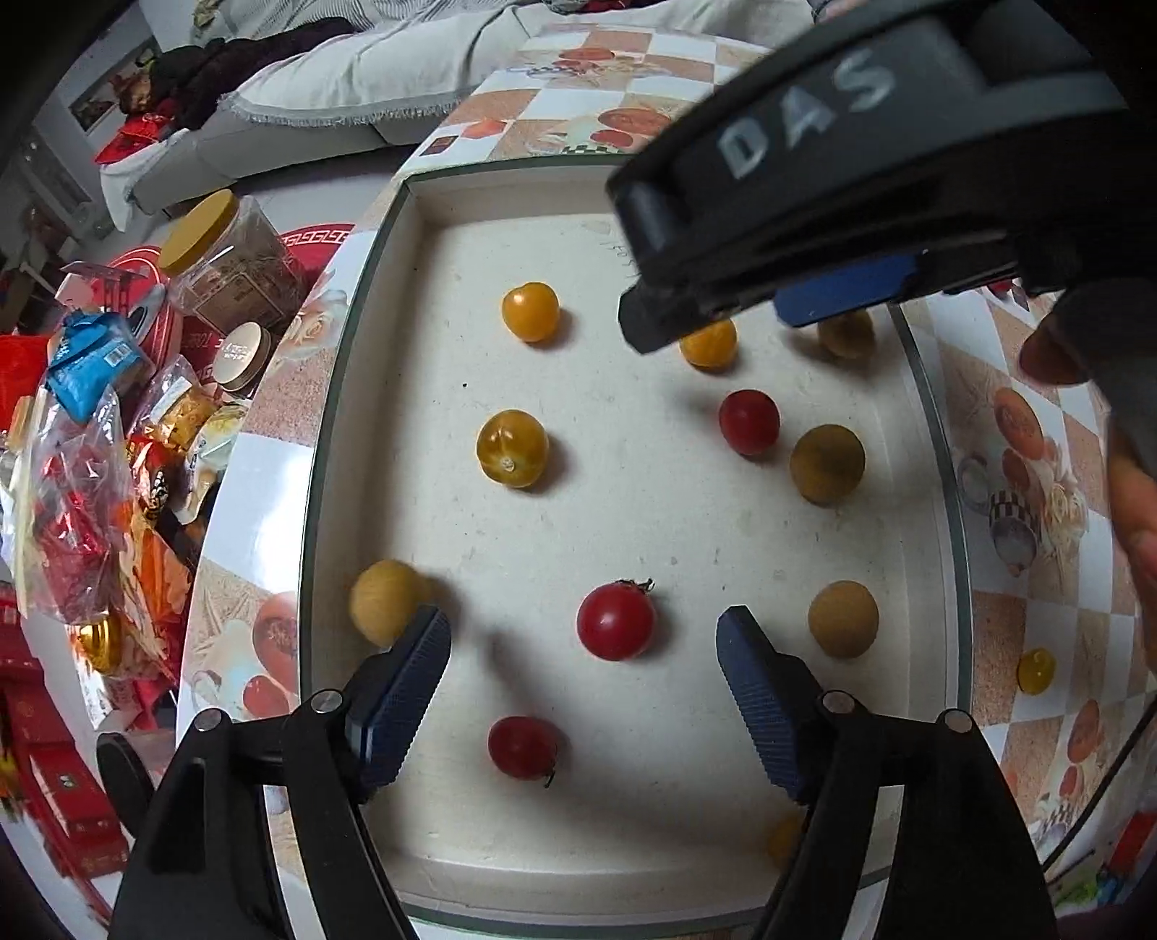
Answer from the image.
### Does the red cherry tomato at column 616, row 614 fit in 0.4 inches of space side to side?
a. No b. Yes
a.

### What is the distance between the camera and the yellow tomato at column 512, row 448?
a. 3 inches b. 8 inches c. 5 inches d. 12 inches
c.

